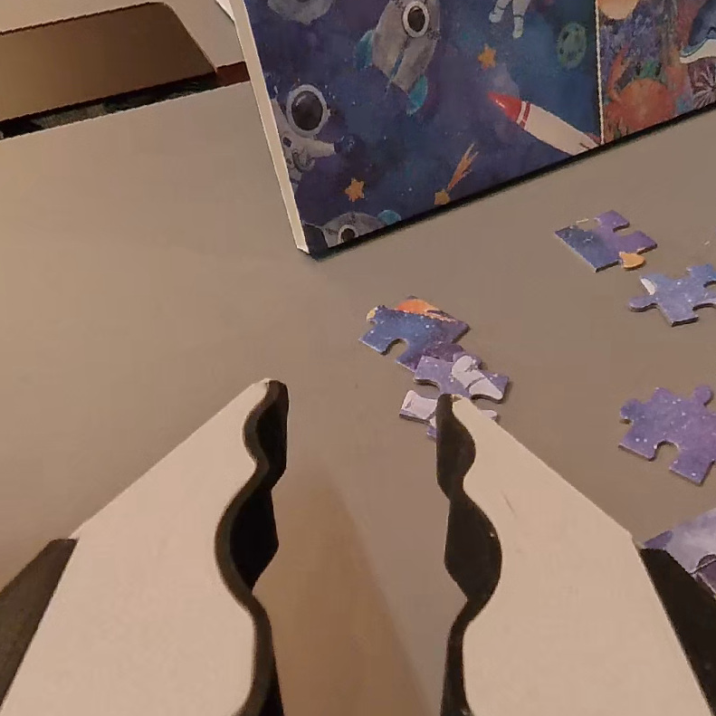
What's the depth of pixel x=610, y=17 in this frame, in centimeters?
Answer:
33.1
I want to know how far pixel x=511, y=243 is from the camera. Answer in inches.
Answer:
12.0
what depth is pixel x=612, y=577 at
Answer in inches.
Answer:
3.4
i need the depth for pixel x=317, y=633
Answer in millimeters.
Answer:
189
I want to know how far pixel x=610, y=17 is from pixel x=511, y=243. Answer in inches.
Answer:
4.2
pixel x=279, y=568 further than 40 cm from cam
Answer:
Nope.
